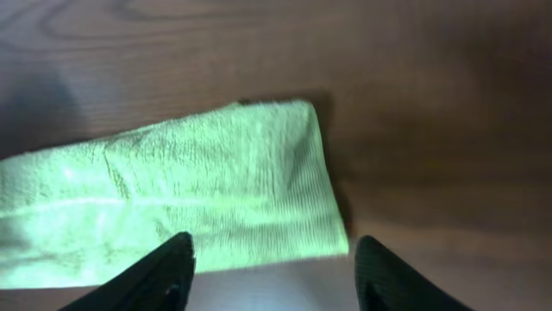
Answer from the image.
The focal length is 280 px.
the cloth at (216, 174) horizontal side vs hand	left
the cloth offset from the jaw tips along pointing direction	10 cm
